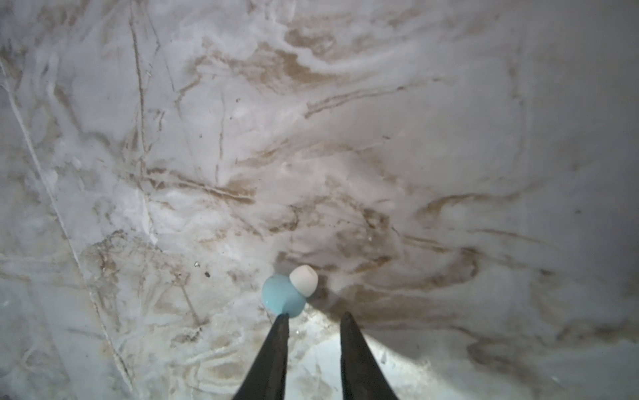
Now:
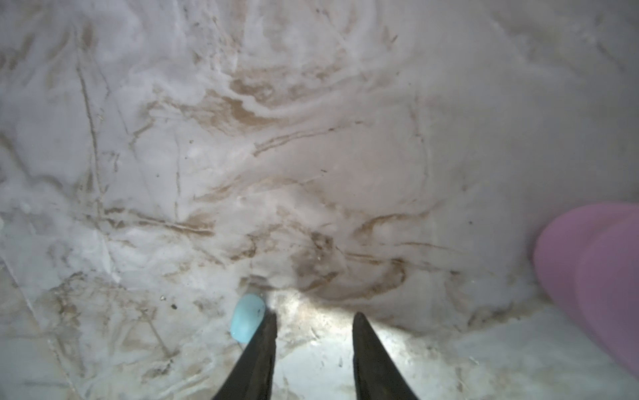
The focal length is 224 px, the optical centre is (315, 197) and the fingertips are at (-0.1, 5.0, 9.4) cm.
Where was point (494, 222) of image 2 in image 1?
[613, 213]
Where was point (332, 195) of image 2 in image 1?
[393, 167]
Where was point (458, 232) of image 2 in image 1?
[558, 222]
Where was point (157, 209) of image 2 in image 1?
[198, 171]
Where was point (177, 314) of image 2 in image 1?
[210, 282]
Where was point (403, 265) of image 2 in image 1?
[476, 256]
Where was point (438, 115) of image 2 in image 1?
[547, 72]
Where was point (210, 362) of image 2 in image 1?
[239, 336]
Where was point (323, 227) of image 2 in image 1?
[379, 203]
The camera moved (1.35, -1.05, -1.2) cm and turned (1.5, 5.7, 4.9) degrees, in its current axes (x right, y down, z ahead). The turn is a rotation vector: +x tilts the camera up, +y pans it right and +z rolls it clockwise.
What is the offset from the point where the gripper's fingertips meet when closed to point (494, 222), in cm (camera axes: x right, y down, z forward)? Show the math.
Same point in image 1: (613, 213)
Lens distortion: small
Corrected for the turn = (613, 213) rotated by (-1.5, -5.7, -4.9) degrees = (559, 195)
Shift in x = 559 - 494 = 65 px
Pixels from centre = 559 - 315 = 244 px
Depth = (focal length × move right - pixels from centre × move ahead) / shift = (224 × 1.35 - 244 × (-1.2)) / 65 = (302.4 - (-292.8)) / 65 = 595.2 / 65 = 9.2 cm
Right of the camera ≈ 7.4 cm
Down from the camera ≈ 0.9 cm
Offset = (right, down, depth) - fingertips = (7.4, 0.9, 9.2) - (-0.1, 5.0, 9.4) = (7.5, -4.1, -0.2) cm
Between the fingers? no
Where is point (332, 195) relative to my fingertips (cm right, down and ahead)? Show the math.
Same point in image 1: (393, 167)
Lens distortion: small
Corrected for the turn = (393, 167) rotated by (-1.5, -5.7, -4.9) degrees = (366, 168)
Shift in x = 366 - 332 = 34 px
Pixels from centre = 366 - 315 = 51 px
Depth = (focal length × move right - pixels from centre × move ahead) / shift = (224 × 1.35 - 51 × (-1.2)) / 34 = (302.4 - (-61.2)) / 34 = 363.6 / 34 = 10.7 cm
Right of the camera = (x - centre x) × depth / focal length = (332 - 315) × 10.7 / 224 = 0.8 cm
Down from the camera = (y - centre y) × depth / focal length = (195 - 197) × 10.7 / 224 = -0.1 cm
Offset = (right, down, depth) - fingertips = (0.8, -0.1, 10.7) - (-0.1, 5.0, 9.4) = (0.9, -5.1, 1.3) cm
Between the fingers? no
